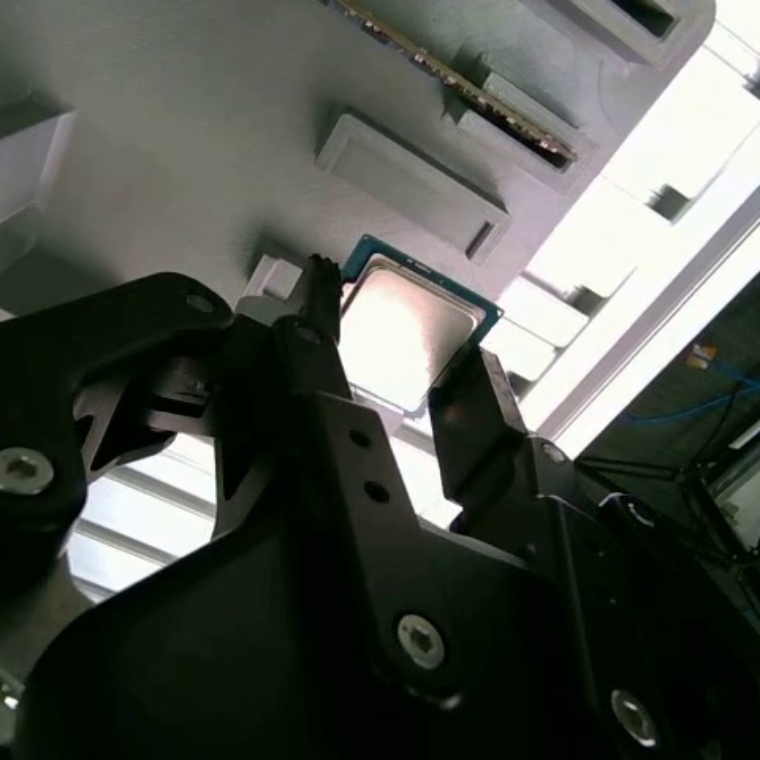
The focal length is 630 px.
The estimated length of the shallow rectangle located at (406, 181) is 5.8 centimetres.
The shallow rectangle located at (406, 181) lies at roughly 18.2 centimetres from the camera.
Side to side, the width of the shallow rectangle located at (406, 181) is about 1.8 centimetres.
